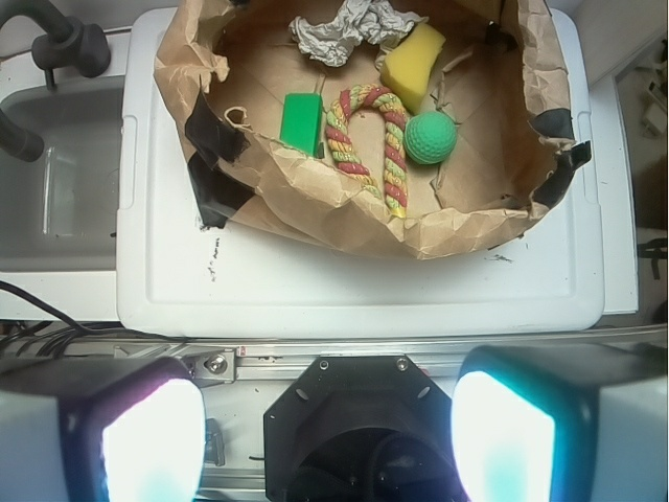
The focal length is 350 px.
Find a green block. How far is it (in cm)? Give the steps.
Pixel: (301, 121)
Edges: (283, 121), (320, 125)
Apparent span = √((320 − 283)² + (125 − 121)²) = 37 px
Actual span ≈ 3.0 cm
Depth = focal length × actual span / apparent span = 350 × 3.0 / 37 = 28.4 cm
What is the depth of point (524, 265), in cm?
27.1
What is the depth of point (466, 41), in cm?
28.8
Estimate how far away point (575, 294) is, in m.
0.267
